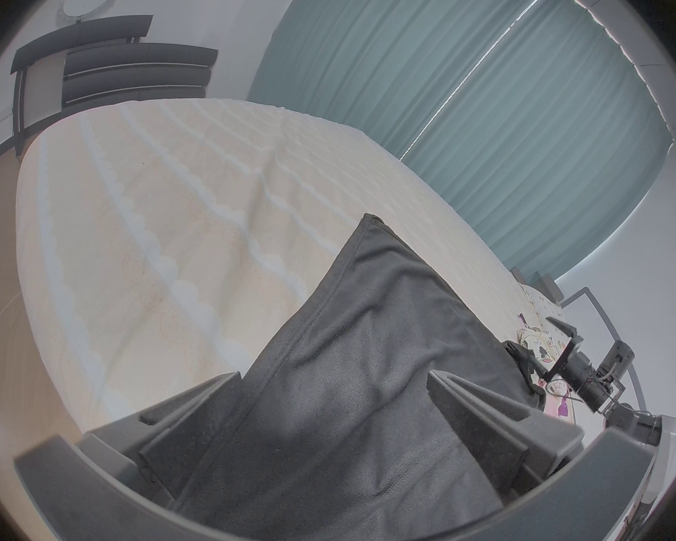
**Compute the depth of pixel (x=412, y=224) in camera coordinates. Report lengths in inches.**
17.1 in

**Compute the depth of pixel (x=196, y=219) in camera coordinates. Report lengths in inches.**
6.0 in

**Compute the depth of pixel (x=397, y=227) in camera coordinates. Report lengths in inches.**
14.5 in

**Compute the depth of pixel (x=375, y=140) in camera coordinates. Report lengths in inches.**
55.3 in

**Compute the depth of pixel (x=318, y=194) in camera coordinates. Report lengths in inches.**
11.4 in

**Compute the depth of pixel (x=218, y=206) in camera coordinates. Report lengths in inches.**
6.9 in

